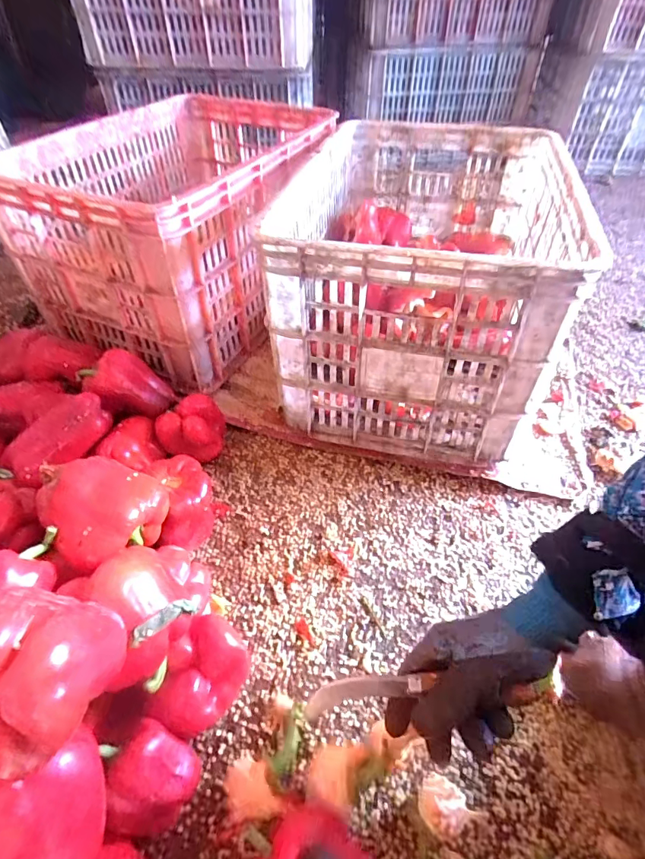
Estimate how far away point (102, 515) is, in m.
0.404
